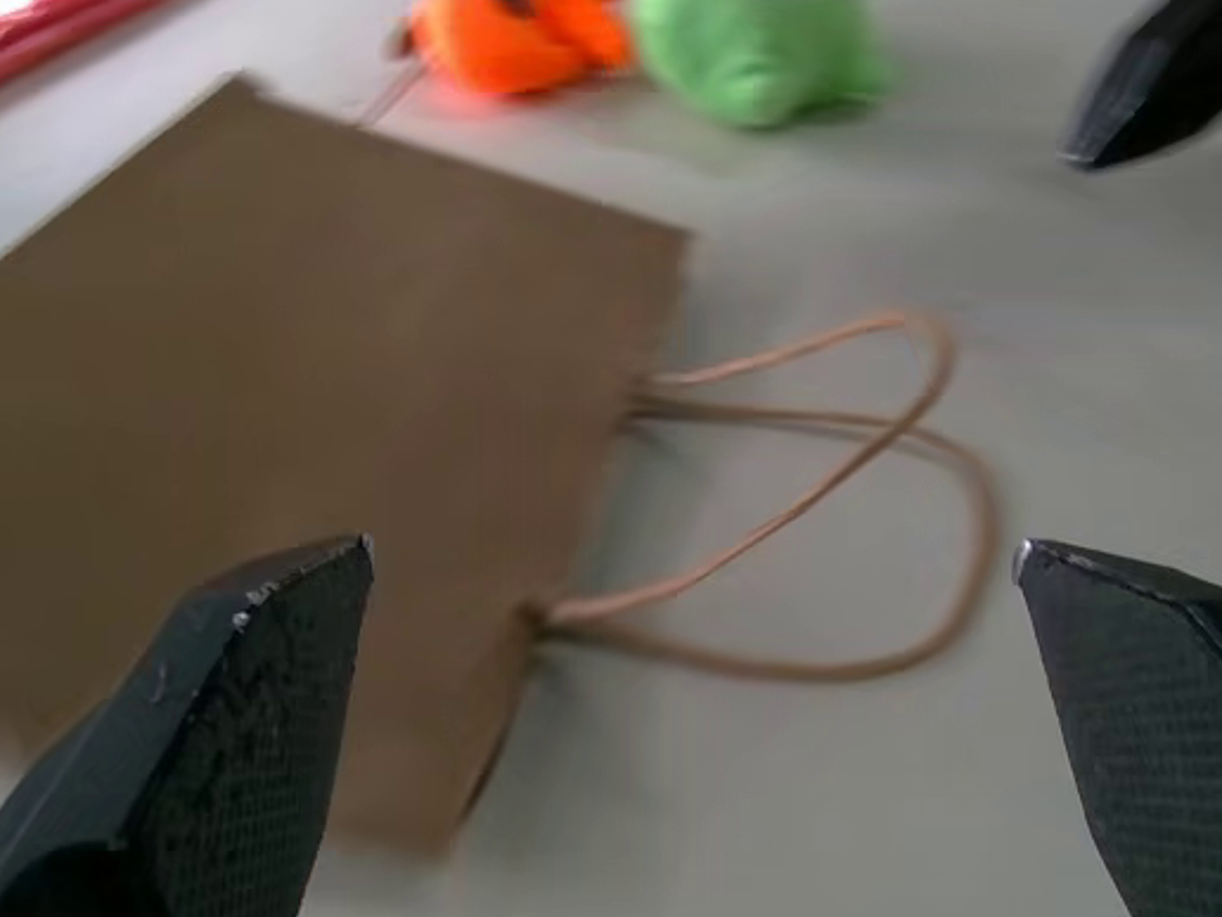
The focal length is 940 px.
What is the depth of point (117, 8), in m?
0.45
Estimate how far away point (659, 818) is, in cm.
18.0
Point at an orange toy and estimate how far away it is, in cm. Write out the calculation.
Position in the image: (515, 17)
Edges: (410, 17), (616, 17)
Size in the image = 616 - 410 = 206 px
Physical size ≈ 8.5 cm
Depth = focal length * physical size / size in the image = 940 * 8.5 / 206 = 38.8 cm
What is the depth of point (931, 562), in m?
0.21
